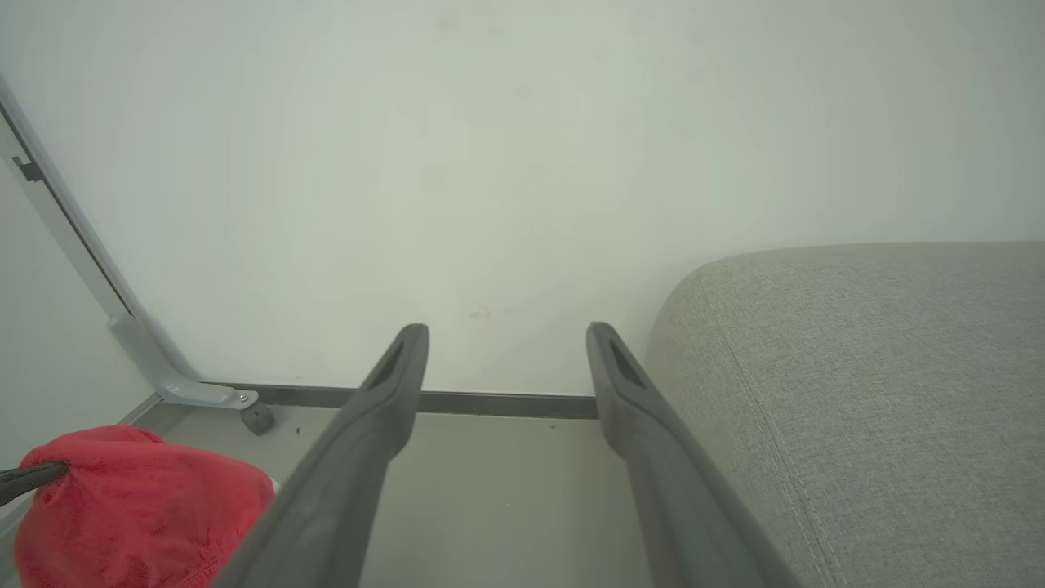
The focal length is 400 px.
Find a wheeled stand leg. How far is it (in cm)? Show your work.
Position in the image: (180, 390)
Edges: (117, 339), (266, 431)
Size in pixels = sqrt((266 - 117)^2 + (431 - 339)^2) = 175 px
Physical size: about 30.6 cm
Depth = focal length * physical size / size in pixels = 400 * 30.6 / 175 = 69.9 cm
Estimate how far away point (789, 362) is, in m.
0.270
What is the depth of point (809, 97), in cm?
38.3
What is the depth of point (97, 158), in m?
0.546
